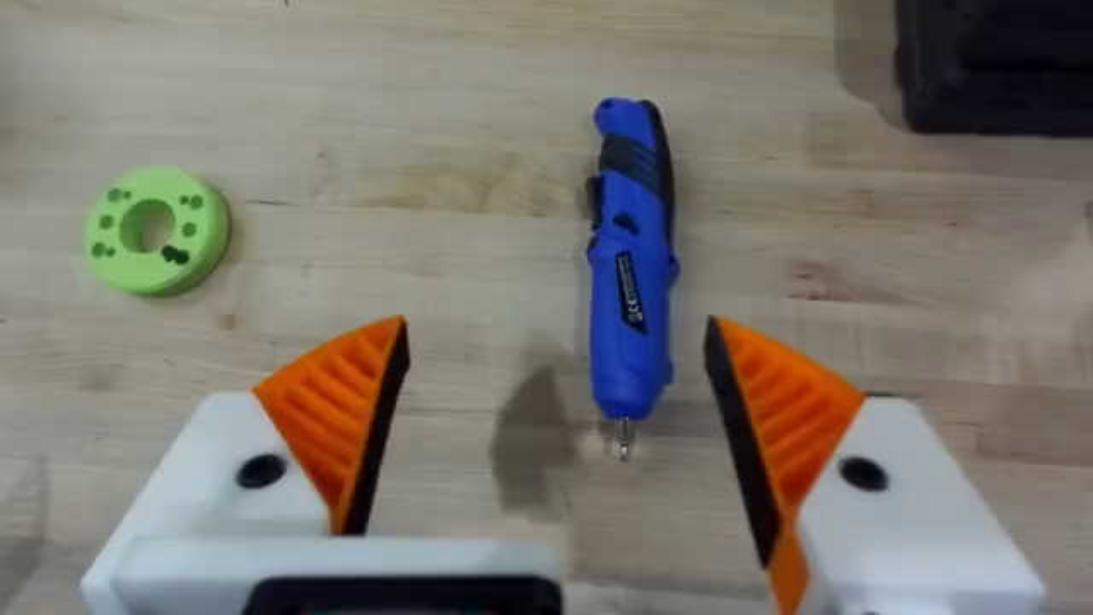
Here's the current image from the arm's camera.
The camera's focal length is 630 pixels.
grip width for the blue screwdriver (cm) = 5.1
the blue screwdriver end-to-end length (cm) = 20.5
lens-to-blue screwdriver distance (cm) = 38.7
